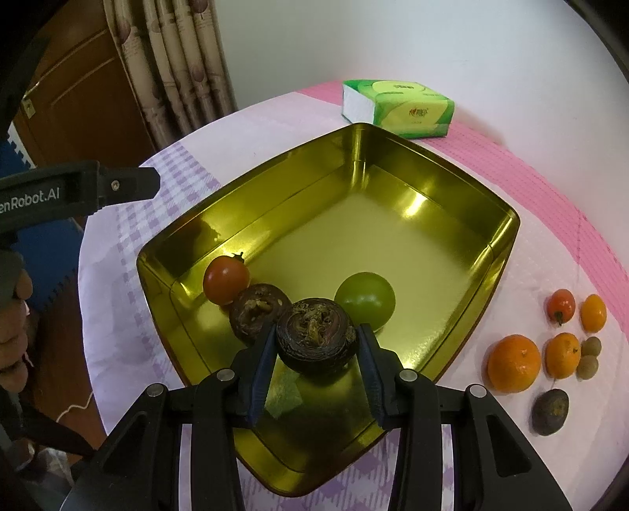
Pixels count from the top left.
* **range to the tomato seen at [365, 295] (mm):** 128
* **the dark brown fruit seen at [315, 330] width across (mm):** 37
* **the dark brown fruit seen at [315, 330] or the gold tin farther away:** gold tin
